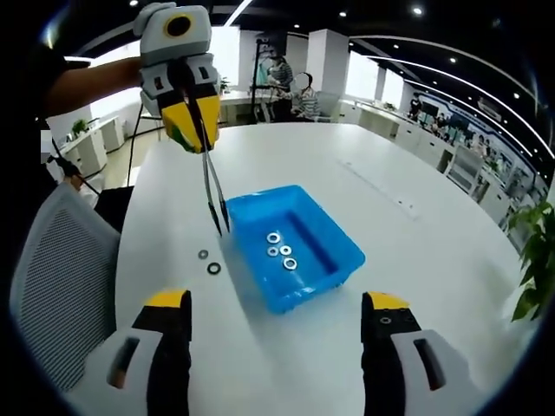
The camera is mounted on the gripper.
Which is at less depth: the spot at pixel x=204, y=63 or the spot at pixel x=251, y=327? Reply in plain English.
The closer one is the spot at pixel x=204, y=63.
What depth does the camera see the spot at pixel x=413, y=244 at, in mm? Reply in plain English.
Roughly 279 mm from the viewpoint.
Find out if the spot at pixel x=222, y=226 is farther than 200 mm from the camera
Yes.
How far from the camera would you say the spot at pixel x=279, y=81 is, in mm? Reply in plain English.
It's about 1636 mm away.
